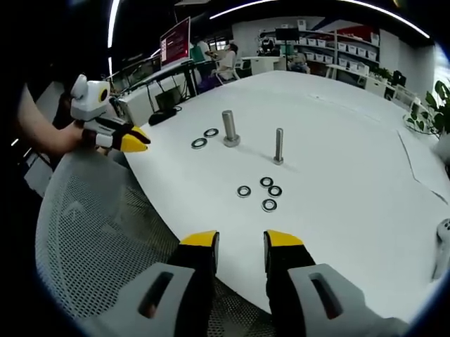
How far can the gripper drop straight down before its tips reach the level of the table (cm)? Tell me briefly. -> The fingertips are 4.1 centimetres off the table.
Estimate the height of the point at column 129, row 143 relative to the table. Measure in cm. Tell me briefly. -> Measured up from the table, the point at column 129, row 143 is at 8.7 centimetres.
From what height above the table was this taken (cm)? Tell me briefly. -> The lens's height over the table is 17.1 centimetres.
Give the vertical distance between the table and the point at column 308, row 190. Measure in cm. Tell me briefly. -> Measured up from the table, the point at column 308, row 190 is at 0.0 centimetres.
